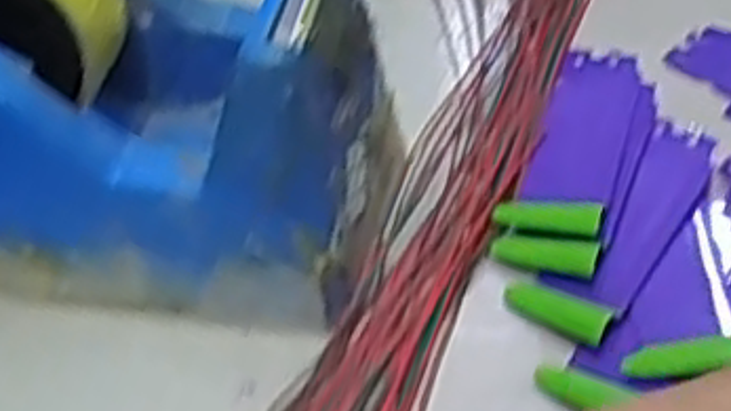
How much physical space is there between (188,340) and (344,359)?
0.146 feet

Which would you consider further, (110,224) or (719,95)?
(719,95)

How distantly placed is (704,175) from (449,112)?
77mm

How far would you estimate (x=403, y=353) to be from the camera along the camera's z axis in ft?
1.08

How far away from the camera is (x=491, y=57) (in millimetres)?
393

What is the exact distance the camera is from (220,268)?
32.8 cm

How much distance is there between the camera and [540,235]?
0.35 meters

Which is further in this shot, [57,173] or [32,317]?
[32,317]

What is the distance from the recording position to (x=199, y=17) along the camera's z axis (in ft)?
1.13

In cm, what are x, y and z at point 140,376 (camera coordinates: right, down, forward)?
(-6.1, 4.6, 34.0)

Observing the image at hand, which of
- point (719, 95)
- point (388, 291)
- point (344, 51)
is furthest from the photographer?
point (719, 95)

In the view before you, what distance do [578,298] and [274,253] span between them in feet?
0.27

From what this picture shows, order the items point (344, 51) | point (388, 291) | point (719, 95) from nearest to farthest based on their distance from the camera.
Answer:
point (344, 51), point (388, 291), point (719, 95)

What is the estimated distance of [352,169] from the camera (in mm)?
331

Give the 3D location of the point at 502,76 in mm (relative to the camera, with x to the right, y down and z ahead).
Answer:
(42, -40, 382)

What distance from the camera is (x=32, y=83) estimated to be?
0.30 m

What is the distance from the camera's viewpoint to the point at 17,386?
34.1 cm

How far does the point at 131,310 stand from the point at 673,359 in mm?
147

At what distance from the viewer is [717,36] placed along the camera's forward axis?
0.40 metres

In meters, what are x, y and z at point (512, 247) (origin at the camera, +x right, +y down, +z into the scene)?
(0.041, 0.012, 0.348)

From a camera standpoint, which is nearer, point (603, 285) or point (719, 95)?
point (603, 285)

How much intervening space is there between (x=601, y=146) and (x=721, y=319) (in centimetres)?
6.6

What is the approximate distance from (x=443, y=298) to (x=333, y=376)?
0.04 m
